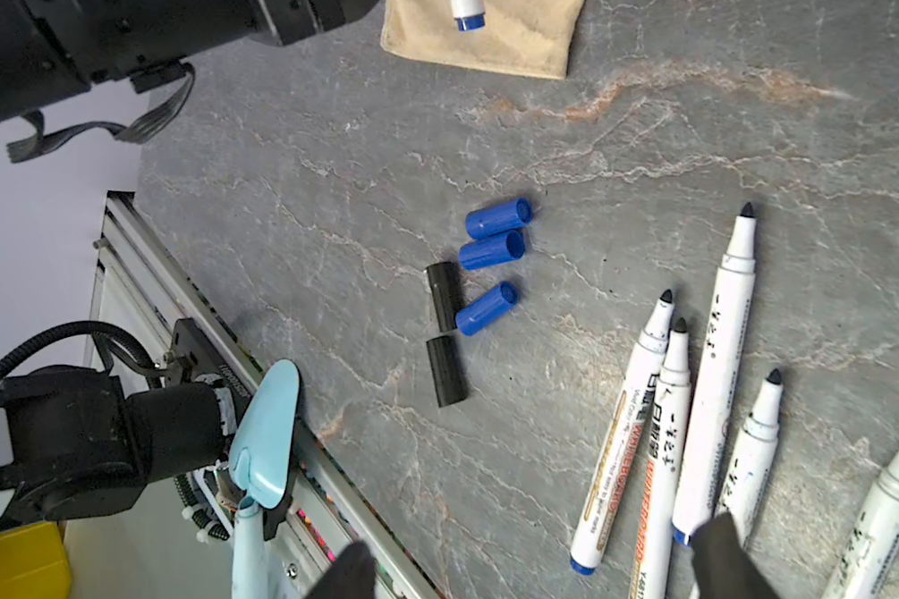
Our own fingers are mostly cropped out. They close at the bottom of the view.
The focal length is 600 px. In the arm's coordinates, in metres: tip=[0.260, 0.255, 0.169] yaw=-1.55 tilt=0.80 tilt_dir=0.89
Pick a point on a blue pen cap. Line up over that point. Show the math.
Blue pen cap: pixel (490, 306)
Where the gripper would land: (799, 384)
Gap right in the image ≈ -0.141 m
Gap up in the image ≈ 0.020 m
Image right, in the arm's axes = (cos(yaw), sin(yaw)) = (cos(-1.55), sin(-1.55)) = (0.021, -1.000)
Image up, in the arm's axes = (-sin(yaw), cos(yaw)) = (1.000, 0.021)
Move = gap right × image right + gap up × image up = -0.141 × (0.021, -1.000) + 0.020 × (1.000, 0.021) = (0.017, 0.141) m
New position = tip + move = (0.260, 0.255) + (0.017, 0.141) = (0.277, 0.396) m
Length of the move = √(0.017² + 0.141²) = 0.142 m
Already lined up (within 0.02 m)? 0.142 ≥ 0.02, so no
